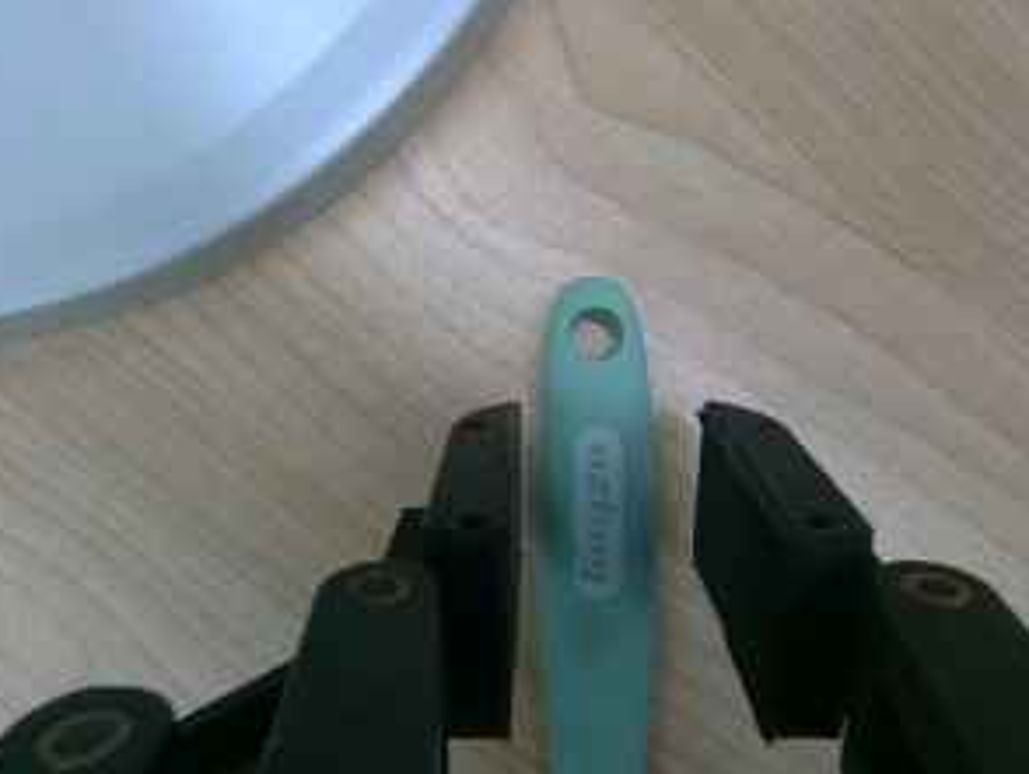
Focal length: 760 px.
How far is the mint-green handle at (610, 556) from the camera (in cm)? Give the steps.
Real size: about 1.4 cm
Edges: (540, 556), (652, 556)
Apparent size = 652 - 540 = 112 px
Depth = focal length * real size / apparent size = 760 * 1.4 / 112 = 9.5 cm
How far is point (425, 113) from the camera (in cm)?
11.4
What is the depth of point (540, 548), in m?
0.10
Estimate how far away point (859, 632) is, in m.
0.07
